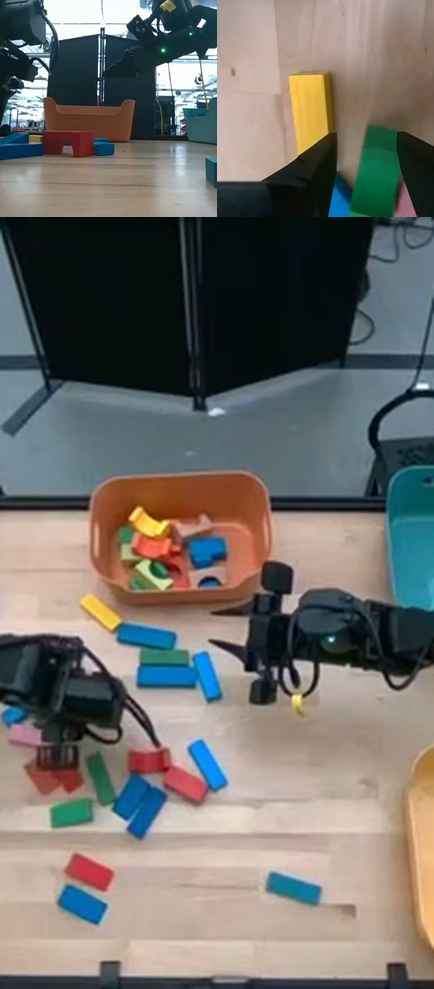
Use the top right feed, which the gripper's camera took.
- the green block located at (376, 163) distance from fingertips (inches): 0.7
